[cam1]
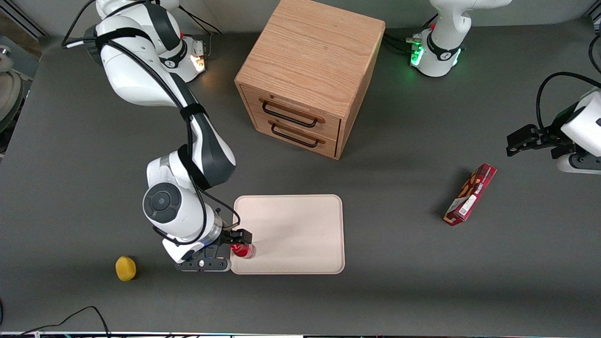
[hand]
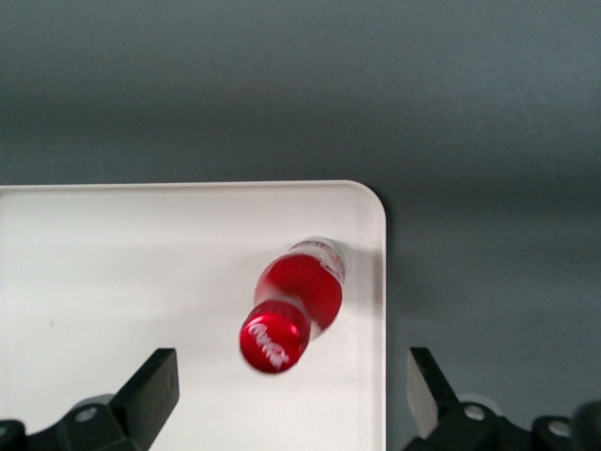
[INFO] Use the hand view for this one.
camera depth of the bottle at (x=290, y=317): 16.0 centimeters
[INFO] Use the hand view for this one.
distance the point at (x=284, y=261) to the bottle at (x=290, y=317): 6.7 centimeters
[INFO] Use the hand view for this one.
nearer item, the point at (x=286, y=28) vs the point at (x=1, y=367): The point at (x=286, y=28)
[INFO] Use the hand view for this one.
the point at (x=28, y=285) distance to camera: 37.2 centimeters
